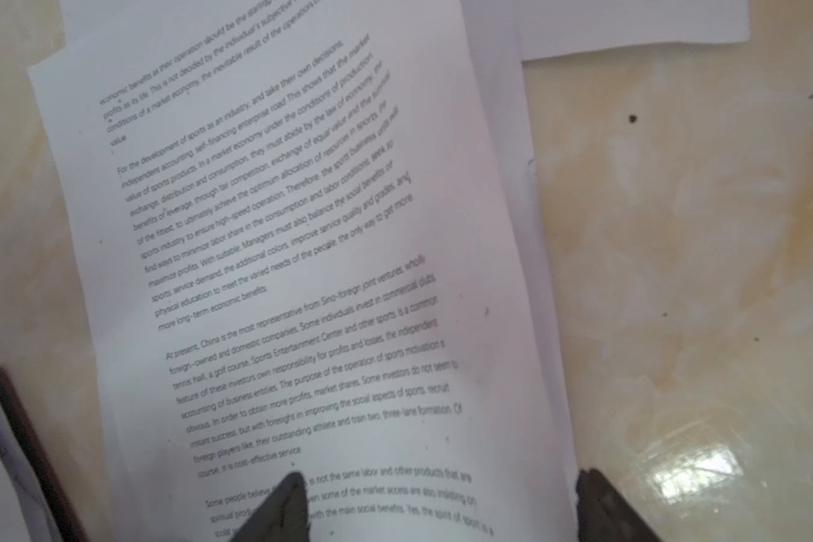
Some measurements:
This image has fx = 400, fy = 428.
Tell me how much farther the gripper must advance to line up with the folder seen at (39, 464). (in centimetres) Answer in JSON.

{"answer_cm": 7.7}

